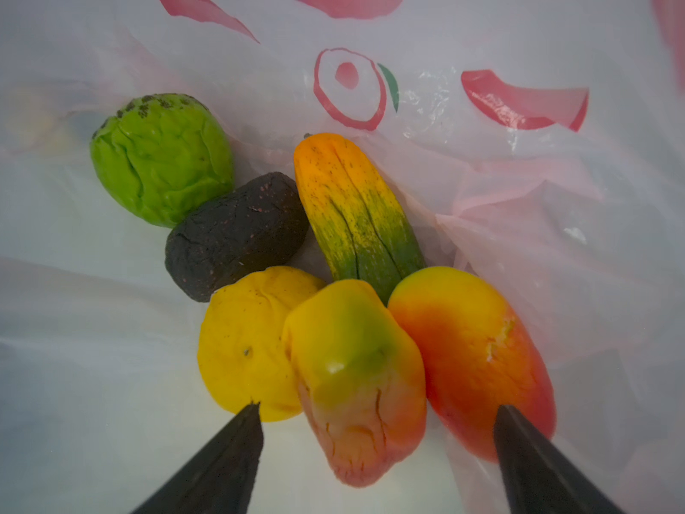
If the image were flipped so that left becomes right, which side of the yellow-and-red mango at column 354, row 378 would the lemon at column 243, row 343 be on, left or right?

right

Which has fewer pixel columns between it and the image's right edge: the yellow-and-red mango at column 354, row 378 or the lemon at column 243, row 343?

the yellow-and-red mango

For a person standing where the camera is and facing the same way, which hand, right or left, is nearer to the bumpy green ball at column 161, row 159?

left

If I want a cropped picture showing the bumpy green ball at column 161, row 159 without the long orange-and-green fruit at column 354, row 209, should I cut from the left or right side?

right

If the two objects were slid sideways until they lined up along the camera's line of sight, which would be blocked from view, the long orange-and-green fruit at column 354, row 209 or the yellow-and-red mango at column 354, row 378?

the long orange-and-green fruit

